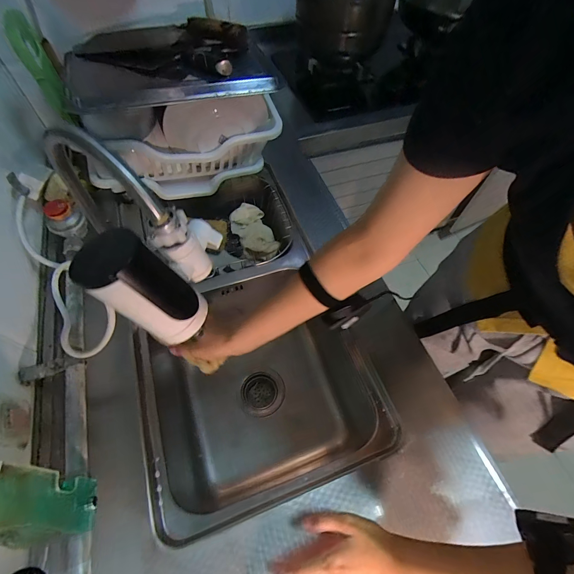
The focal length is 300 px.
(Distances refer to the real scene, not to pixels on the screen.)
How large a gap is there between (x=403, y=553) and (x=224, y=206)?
0.751 m

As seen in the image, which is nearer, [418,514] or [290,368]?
[418,514]

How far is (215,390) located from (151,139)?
56.3 cm

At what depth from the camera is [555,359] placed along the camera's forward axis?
0.400m

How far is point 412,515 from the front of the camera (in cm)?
42.3

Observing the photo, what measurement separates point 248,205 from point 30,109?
59.9 centimetres

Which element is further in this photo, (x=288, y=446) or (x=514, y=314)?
(x=288, y=446)

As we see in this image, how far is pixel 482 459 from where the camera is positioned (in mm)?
478

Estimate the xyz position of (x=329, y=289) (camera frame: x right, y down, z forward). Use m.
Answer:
(0.060, 0.004, 0.429)

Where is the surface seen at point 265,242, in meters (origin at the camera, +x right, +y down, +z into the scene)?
(-0.055, -0.113, 0.769)

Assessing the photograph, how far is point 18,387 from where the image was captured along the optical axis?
43.5 cm

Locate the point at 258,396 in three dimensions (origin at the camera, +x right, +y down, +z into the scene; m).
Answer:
(-0.066, 0.252, 0.704)

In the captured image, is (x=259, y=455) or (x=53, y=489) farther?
(x=259, y=455)

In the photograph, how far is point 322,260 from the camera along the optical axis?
418 millimetres

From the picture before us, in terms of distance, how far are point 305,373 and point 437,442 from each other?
0.302 meters

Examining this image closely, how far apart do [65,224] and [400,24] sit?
1.425 metres

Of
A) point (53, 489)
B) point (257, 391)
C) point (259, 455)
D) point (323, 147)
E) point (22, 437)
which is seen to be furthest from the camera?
point (323, 147)

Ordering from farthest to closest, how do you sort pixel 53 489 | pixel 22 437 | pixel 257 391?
1. pixel 257 391
2. pixel 22 437
3. pixel 53 489

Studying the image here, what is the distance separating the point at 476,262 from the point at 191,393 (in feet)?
2.012

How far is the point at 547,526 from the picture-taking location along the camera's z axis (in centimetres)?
30.0

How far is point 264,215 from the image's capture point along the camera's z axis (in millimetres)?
815

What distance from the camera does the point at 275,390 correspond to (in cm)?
70.9

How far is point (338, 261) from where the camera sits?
0.408m
